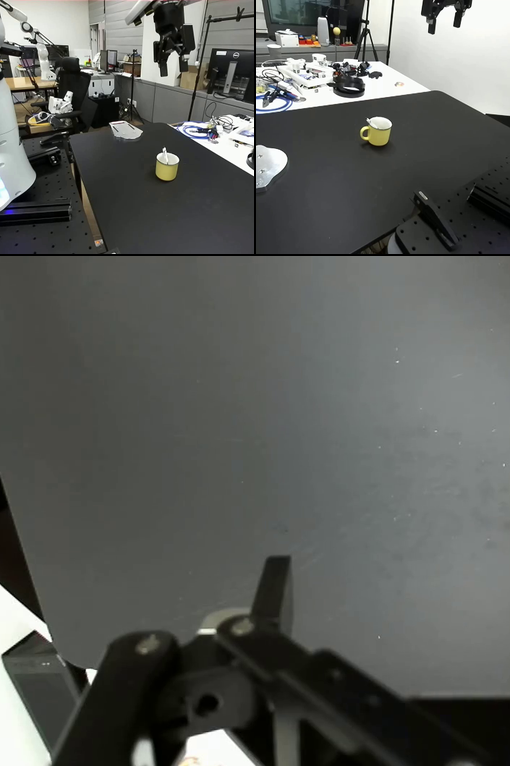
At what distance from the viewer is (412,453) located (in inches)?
22.93

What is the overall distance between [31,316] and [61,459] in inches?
7.38

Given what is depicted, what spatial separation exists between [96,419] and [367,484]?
0.370 m

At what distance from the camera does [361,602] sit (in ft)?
2.251

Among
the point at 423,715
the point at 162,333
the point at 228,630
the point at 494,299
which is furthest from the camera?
the point at 162,333

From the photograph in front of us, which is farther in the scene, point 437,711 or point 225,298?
point 225,298

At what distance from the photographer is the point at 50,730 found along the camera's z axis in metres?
1.647

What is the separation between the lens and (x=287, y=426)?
24.93 inches

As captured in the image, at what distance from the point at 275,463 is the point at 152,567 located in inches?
10.57

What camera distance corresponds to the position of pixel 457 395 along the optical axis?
1.770ft

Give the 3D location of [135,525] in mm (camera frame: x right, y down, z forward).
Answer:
(-165, 21, 787)

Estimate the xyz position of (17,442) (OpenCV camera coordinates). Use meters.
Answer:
(-0.329, -0.097, 0.814)

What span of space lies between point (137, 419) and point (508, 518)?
18.73 inches

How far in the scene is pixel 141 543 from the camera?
2.611 ft

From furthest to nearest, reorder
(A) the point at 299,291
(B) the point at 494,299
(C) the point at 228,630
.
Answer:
(A) the point at 299,291, (B) the point at 494,299, (C) the point at 228,630

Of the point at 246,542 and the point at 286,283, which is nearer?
the point at 286,283

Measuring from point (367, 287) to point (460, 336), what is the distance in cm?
10.8

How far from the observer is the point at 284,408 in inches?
24.63

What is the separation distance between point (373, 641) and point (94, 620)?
0.455 meters

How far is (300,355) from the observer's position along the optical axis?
1.947 ft

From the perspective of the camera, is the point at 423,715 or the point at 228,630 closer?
the point at 423,715

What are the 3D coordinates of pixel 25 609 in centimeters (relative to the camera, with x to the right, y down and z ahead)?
(-55.7, 24.5, 141.2)

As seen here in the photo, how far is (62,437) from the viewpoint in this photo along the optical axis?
0.776m
